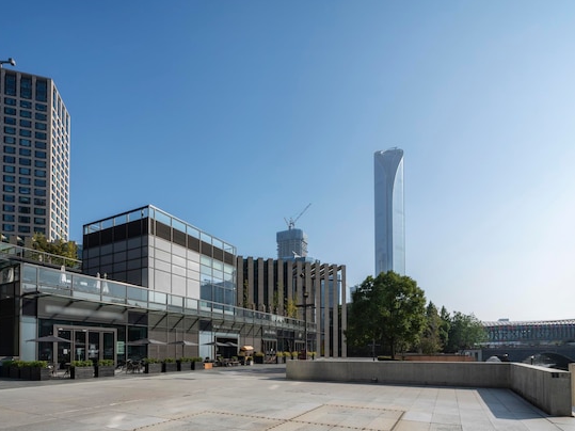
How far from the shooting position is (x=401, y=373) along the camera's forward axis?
2334 cm

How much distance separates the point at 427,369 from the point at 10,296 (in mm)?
22427

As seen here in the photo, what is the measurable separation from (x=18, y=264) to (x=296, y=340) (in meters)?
46.4

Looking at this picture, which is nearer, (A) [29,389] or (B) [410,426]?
(B) [410,426]

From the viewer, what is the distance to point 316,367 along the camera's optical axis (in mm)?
25627

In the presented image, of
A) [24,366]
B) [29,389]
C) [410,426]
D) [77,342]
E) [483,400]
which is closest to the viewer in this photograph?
[410,426]

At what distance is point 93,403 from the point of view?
1531cm

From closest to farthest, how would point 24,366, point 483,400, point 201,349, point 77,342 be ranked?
1. point 483,400
2. point 24,366
3. point 77,342
4. point 201,349

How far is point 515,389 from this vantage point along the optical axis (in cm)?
1899

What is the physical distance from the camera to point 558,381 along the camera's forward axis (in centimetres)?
1269

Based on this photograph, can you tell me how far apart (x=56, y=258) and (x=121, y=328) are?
10.3 m

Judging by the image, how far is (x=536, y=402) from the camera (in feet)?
48.2

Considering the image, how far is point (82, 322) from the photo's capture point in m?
30.9

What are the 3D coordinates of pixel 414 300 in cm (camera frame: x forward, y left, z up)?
(4589, -1174, -786)

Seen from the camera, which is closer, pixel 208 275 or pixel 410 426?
pixel 410 426

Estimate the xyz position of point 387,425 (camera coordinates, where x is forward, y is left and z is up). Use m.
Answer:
(11.52, -2.33, -4.88)

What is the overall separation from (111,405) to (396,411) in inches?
329

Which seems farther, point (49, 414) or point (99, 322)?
point (99, 322)

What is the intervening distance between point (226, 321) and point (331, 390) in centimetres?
2967

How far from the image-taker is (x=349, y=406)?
48.0ft

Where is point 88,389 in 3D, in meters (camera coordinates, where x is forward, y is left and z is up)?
(20.08, 8.11, -7.10)

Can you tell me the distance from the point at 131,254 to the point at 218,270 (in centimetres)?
1260

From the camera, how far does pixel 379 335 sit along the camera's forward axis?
152ft
